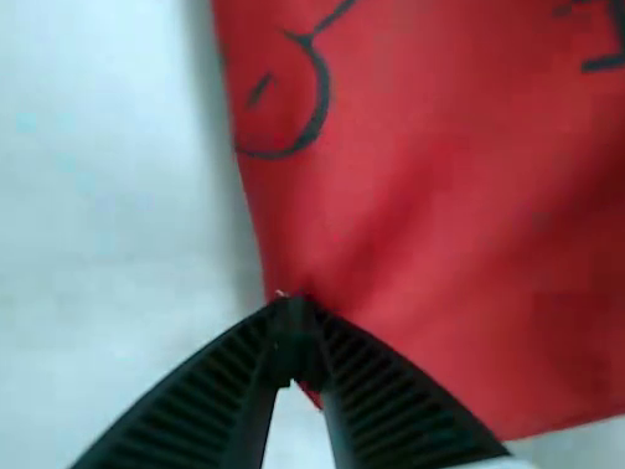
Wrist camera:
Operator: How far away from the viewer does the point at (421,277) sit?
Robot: 15.1cm.
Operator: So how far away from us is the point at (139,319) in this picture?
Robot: 15.8cm.
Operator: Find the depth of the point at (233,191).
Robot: 15.1cm.
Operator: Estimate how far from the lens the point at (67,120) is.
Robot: 14.8cm.
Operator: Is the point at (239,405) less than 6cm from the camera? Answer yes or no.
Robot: No.
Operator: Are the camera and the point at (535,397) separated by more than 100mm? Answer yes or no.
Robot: Yes.
